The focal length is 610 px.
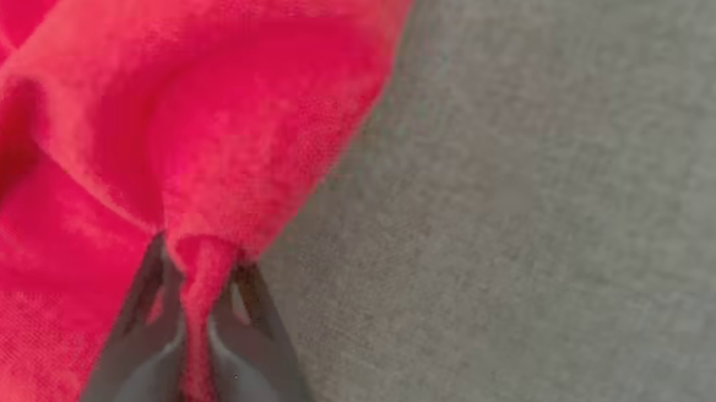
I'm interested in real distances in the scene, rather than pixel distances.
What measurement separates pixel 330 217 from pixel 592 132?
0.157 feet

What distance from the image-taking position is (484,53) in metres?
0.115

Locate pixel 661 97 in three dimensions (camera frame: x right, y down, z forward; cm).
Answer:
(4.8, -1.7, 10.9)

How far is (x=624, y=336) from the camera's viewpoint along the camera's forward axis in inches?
4.45

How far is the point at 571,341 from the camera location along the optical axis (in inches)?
4.53

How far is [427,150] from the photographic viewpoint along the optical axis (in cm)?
11.8

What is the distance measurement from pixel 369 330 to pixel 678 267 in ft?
0.172

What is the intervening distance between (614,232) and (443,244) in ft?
0.090

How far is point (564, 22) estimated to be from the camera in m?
0.112

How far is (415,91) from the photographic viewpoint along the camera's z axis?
0.387 ft

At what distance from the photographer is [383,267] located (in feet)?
0.399

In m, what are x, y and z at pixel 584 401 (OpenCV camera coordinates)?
(0.038, 0.034, 0.116)

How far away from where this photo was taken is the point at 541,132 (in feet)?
0.372

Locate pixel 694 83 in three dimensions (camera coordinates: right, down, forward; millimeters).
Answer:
(52, -19, 108)

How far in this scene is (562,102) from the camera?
11.3 cm
